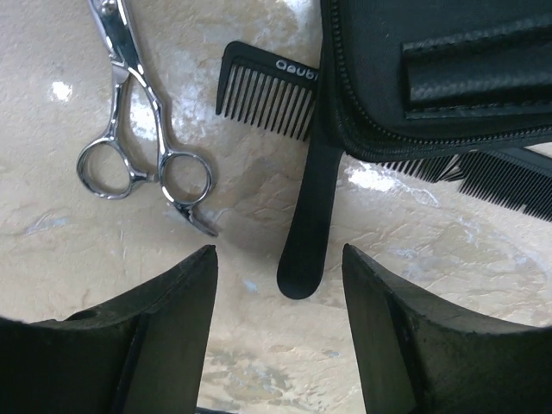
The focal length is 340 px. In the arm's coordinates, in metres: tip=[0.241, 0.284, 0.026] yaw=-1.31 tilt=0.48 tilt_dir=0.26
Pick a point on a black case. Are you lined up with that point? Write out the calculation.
Black case: pixel (428, 78)
Spot straight below the gripper: (280, 236)
Error right in the picture: about 0.049 m
Error up in the picture: about 0.073 m
Picture right, in the arm's axes = (cos(yaw), sin(yaw)) = (cos(-1.31), sin(-1.31)) = (0.258, -0.966)
Picture up, in the arm's axes = (-sin(yaw), cos(yaw)) = (0.966, 0.258)
Move = error right * picture right + error up * picture up = 0.049 * (0.258, -0.966) + 0.073 * (0.966, 0.258) = (0.083, -0.029) m
Goal = tip + move = (0.241, 0.284) + (0.083, -0.029) = (0.324, 0.255) m
Length of the move = sqrt(0.083^2 + (-0.029)^2) = 0.088 m
Lined up (within 0.02 m)? 0.088 >= 0.02, so no
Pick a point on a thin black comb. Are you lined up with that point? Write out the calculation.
Thin black comb: pixel (267, 90)
Spot straight below the gripper: (280, 236)
Error right in the picture: about -0.004 m
Error up in the picture: about 0.067 m
Picture right, in the arm's axes = (cos(yaw), sin(yaw)) = (cos(-1.31), sin(-1.31)) = (0.258, -0.966)
Picture up, in the arm's axes = (-sin(yaw), cos(yaw)) = (0.966, 0.258)
Move = error right * picture right + error up * picture up = -0.004 * (0.258, -0.966) + 0.067 * (0.966, 0.258) = (0.064, 0.021) m
Goal = tip + move = (0.241, 0.284) + (0.064, 0.021) = (0.305, 0.305) m
Length of the move = sqrt(0.064^2 + 0.021^2) = 0.067 m
Lined up (within 0.02 m)? 0.067 >= 0.02, so no
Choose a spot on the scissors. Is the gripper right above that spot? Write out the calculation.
Scissors: pixel (112, 17)
Spot straight below the gripper: (280, 236)
Error right in the picture: about -0.058 m
Error up in the picture: about 0.092 m
Picture right, in the arm's axes = (cos(yaw), sin(yaw)) = (cos(-1.31), sin(-1.31)) = (0.258, -0.966)
Picture up, in the arm's axes = (-sin(yaw), cos(yaw)) = (0.966, 0.258)
Move = error right * picture right + error up * picture up = -0.058 * (0.258, -0.966) + 0.092 * (0.966, 0.258) = (0.074, 0.080) m
Goal = tip + move = (0.241, 0.284) + (0.074, 0.080) = (0.315, 0.364) m
Length of the move = sqrt(0.074^2 + 0.080^2) = 0.109 m
Lined up (within 0.02 m)? 0.109 >= 0.02, so no
